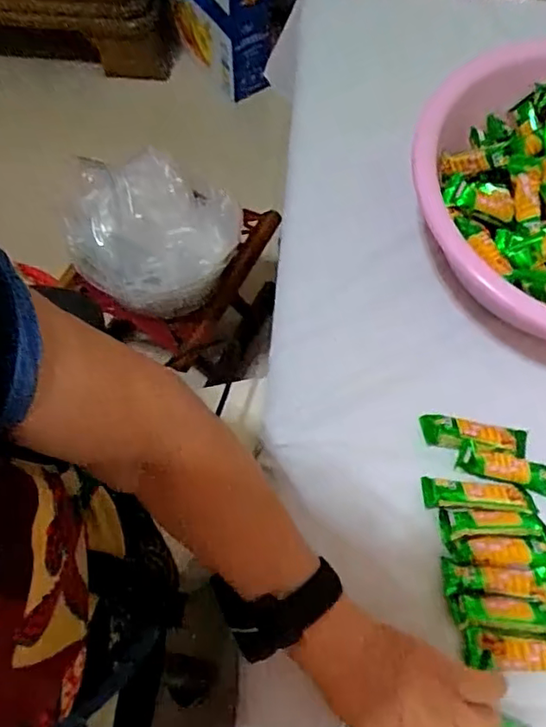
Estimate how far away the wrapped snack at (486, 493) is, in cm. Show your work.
Endpoints: (422, 492), (532, 497)
True size ~ 9.3 cm
Apparent size = sqrt((532 - 422)**2 + (497 - 492)**2) = 110 px
Focal length ~ 580 px
Depth = focal length * true size / apparent size = 580 * 9.3 / 110 = 49.0 cm
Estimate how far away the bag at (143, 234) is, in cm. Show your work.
Endpoints: (78, 160), (233, 255)
True size ~ 25.1 cm
Apparent size = sqrt((233 - 78)**2 + (255 - 160)**2) = 182 px
Depth = focal length * true size / apparent size = 580 * 25.1 / 182 = 80.0 cm
